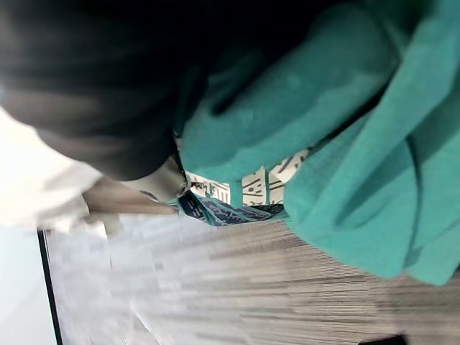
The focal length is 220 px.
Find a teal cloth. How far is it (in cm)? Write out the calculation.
Location: (372, 199)
Endpoints: (320, 14), (320, 247)
Apparent size = 247 - 14 = 233 px
Real size ≈ 7.3 cm
Depth = focal length * real size / apparent size = 220 * 7.3 / 233 = 6.9 cm
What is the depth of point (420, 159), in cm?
6.2
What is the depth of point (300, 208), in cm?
7.2
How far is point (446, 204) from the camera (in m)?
0.06
